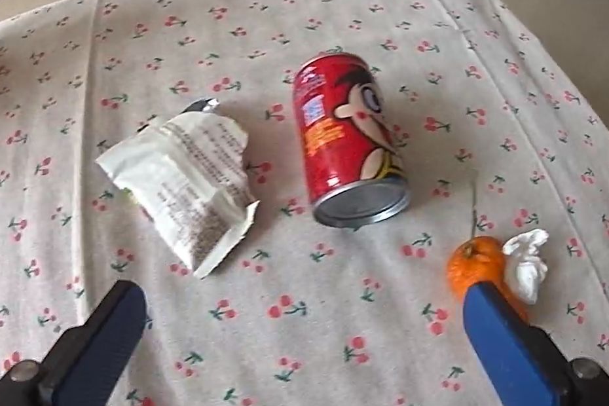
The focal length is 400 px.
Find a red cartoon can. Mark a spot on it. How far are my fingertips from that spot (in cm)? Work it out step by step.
Where the fingertips would meet: at (301, 279), depth: about 13.1 cm
Red cartoon can: at (353, 166), depth: about 18.4 cm
Forward = object depth - fingertip depth = 18.4 - 13.1 = 5.3 cm
Right of the fingertips: about 2.4 cm
Down from the fingertips: about -3.8 cm
Straight-line distance = sqrt(forward^2 + right^2 + down^2) = sqrt(5.3^2 + 2.4^2 + (-3.8)^2) = 6.9 cm
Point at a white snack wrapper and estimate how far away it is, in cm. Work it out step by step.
Position in the image: (183, 169)
Edges: (151, 217), (247, 134)
Apparent size = sqrt((247 - 151)^2 + (217 - 134)^2) = 127 px
True size: about 7.1 cm
Distance from the camera = focal length * true size / apparent size = 400 * 7.1 / 127 = 22.4 cm
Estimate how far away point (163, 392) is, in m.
0.17
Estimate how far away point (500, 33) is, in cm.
32.5
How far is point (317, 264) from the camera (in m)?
0.21
